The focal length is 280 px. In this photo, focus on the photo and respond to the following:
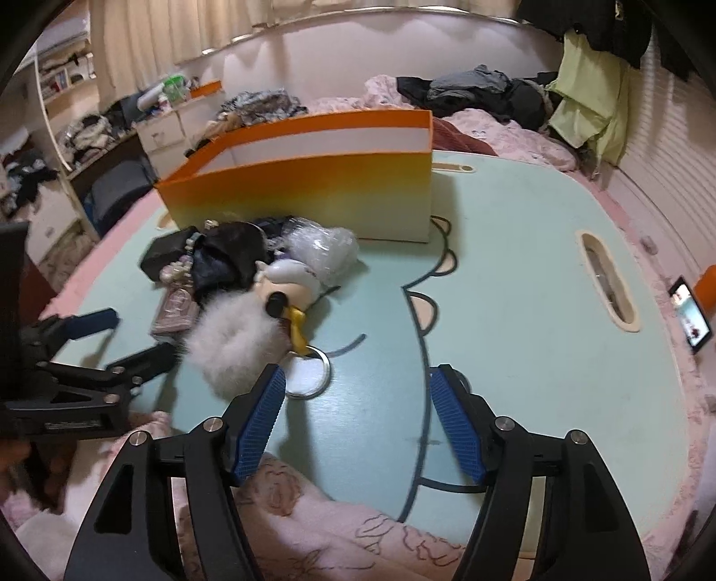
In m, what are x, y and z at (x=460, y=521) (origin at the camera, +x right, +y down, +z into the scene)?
(0.042, 0.086, 0.076)

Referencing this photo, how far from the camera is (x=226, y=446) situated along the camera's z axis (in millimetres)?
70

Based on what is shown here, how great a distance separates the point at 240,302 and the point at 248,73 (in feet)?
5.256

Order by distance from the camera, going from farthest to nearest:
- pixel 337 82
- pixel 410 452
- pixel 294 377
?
pixel 337 82, pixel 294 377, pixel 410 452

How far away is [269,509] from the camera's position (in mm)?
78

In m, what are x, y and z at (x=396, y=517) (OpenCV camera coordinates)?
(0.017, 0.084, 0.081)

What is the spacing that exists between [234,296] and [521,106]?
111.0 centimetres

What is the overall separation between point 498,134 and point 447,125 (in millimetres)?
452

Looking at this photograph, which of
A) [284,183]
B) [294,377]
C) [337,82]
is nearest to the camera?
[294,377]

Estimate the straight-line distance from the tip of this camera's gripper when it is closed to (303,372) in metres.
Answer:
0.025

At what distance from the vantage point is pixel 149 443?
0.062 meters

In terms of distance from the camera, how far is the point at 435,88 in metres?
0.744

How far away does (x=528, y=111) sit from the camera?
0.672 metres

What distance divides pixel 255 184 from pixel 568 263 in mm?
235

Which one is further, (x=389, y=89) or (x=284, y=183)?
(x=389, y=89)

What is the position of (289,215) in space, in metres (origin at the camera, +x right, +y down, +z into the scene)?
(-0.045, -0.061, 0.189)

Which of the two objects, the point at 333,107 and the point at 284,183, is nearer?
the point at 284,183

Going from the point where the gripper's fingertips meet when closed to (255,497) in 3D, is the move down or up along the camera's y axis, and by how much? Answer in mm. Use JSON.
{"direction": "down", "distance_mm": 38}

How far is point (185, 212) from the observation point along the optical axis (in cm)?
21.0

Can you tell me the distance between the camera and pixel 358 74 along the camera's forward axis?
98.5cm

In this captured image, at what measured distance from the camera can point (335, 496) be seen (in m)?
0.090

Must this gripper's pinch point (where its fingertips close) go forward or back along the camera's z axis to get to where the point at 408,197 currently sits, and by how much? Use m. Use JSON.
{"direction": "forward", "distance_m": 0.028}

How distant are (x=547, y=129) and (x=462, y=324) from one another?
3.516 feet

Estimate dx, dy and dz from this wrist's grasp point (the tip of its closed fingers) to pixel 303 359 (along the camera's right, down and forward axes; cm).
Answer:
(-2.6, -0.6, 0.7)

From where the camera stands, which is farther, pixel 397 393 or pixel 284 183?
pixel 284 183

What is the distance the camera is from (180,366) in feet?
0.465

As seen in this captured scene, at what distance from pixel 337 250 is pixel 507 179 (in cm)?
21.3
